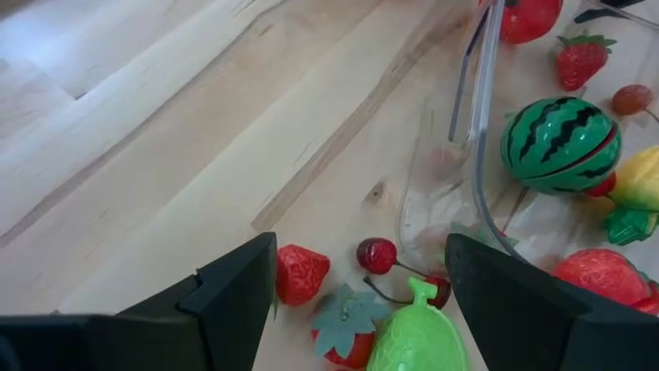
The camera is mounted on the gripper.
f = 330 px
### Relative to the fingertips, is the striped watermelon or the lime-green pear nearer?
The lime-green pear.

### Do we move right or left to line up with the cherry?
Right.

### If I'm looking through this camera, how far away is the cherry in centimetres?
18.8 cm.

